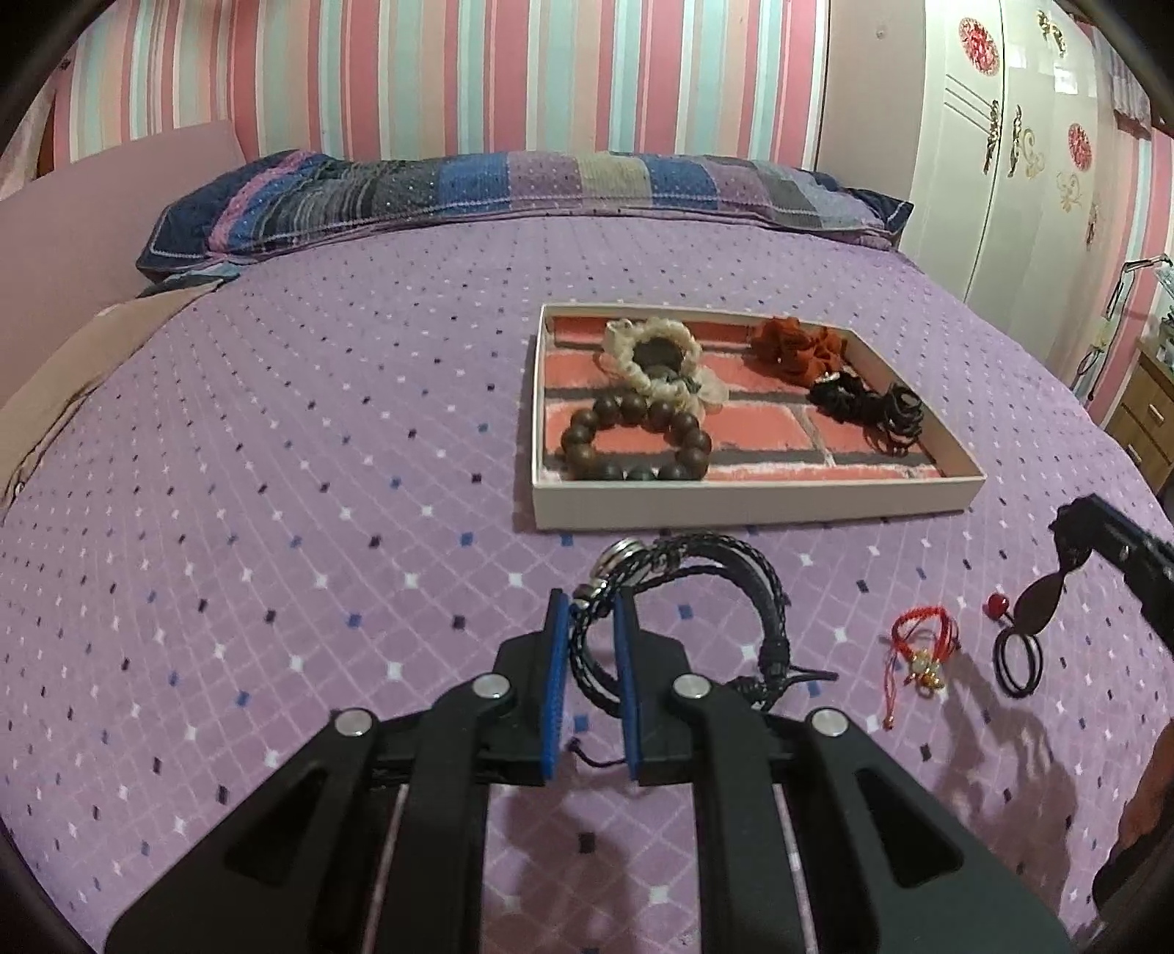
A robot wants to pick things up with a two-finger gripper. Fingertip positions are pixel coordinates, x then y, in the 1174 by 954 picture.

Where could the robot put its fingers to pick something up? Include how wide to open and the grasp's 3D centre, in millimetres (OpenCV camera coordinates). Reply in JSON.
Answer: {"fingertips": [[915, 607], [930, 649]], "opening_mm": 28, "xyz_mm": [181, 79, 185]}

